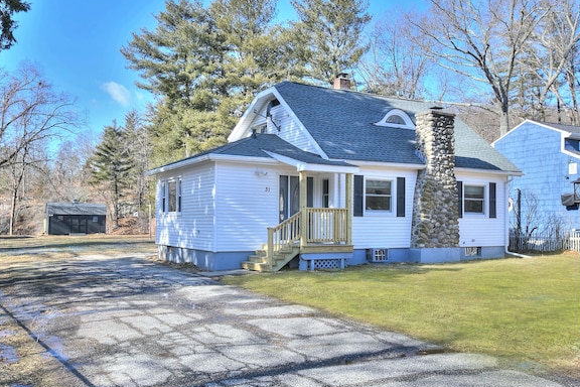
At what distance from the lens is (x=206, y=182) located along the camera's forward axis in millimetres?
14051

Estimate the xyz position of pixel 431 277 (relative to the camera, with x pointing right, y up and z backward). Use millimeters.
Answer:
(3412, -2029, -12183)

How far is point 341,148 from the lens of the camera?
14968 mm

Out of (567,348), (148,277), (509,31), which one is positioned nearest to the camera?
(567,348)

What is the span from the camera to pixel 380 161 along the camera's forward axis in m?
14.9

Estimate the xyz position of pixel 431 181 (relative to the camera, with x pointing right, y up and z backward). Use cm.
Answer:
(438, 36, -1567)

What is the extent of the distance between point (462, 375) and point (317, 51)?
30911 mm

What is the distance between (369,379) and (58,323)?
4.64m

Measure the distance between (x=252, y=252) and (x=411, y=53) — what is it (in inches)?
919

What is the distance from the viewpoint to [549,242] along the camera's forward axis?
20667mm

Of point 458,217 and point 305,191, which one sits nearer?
point 305,191

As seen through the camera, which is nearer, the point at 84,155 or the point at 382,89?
the point at 382,89

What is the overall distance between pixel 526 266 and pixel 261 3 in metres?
25.0

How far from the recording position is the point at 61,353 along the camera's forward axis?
215 inches

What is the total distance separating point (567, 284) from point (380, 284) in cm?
411

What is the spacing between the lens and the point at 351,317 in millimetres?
7416

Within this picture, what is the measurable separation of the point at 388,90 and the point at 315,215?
22.1 m

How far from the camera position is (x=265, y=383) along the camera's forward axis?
4.44m

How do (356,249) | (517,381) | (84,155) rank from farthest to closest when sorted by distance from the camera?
(84,155) → (356,249) → (517,381)

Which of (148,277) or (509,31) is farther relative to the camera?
(509,31)

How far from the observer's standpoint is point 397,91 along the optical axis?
33.8 metres

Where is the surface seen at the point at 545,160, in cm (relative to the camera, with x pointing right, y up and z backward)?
(1139, 146, -2264)

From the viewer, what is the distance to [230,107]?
29.9 metres
